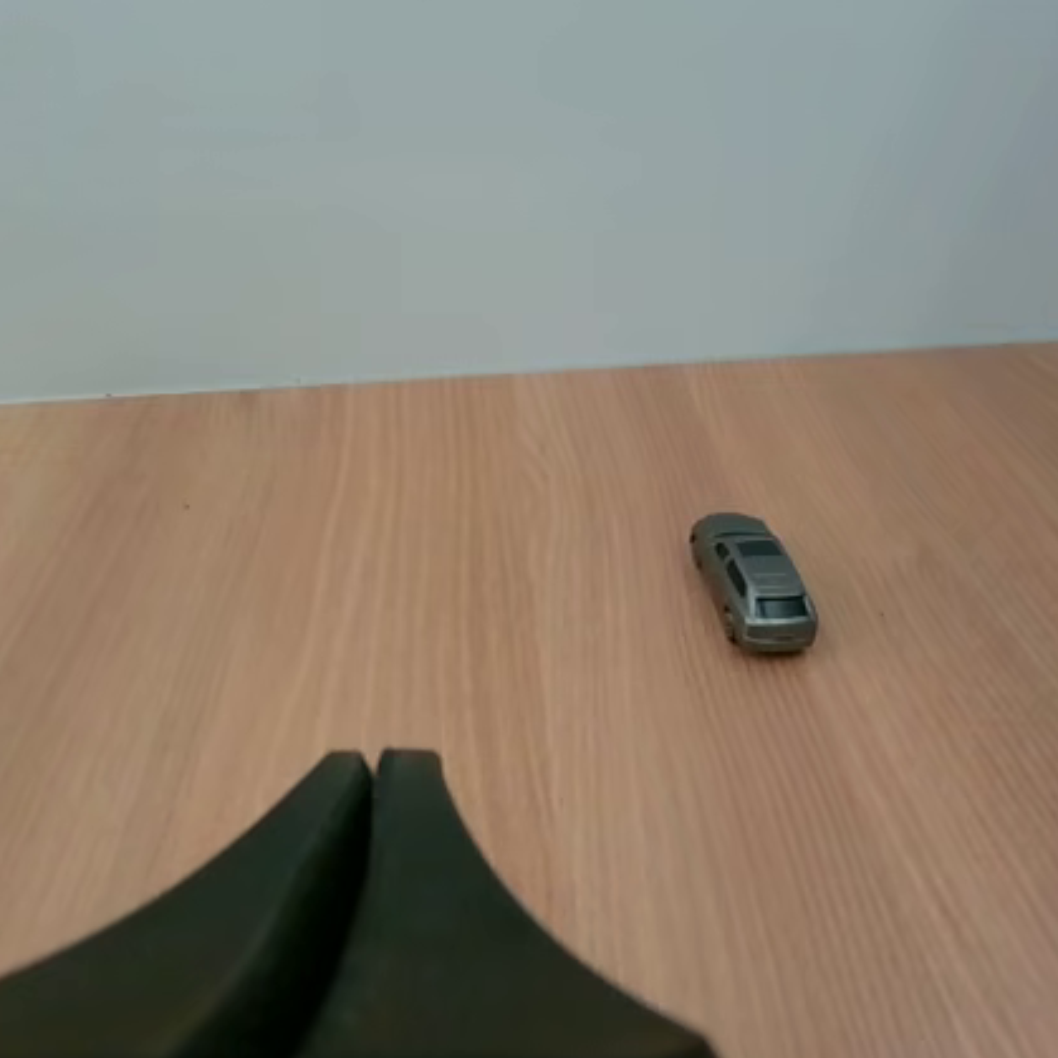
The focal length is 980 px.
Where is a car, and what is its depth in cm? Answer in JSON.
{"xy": [758, 582], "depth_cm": 31.3}
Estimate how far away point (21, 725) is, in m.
0.306
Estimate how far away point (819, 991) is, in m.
0.224
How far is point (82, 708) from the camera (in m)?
0.311
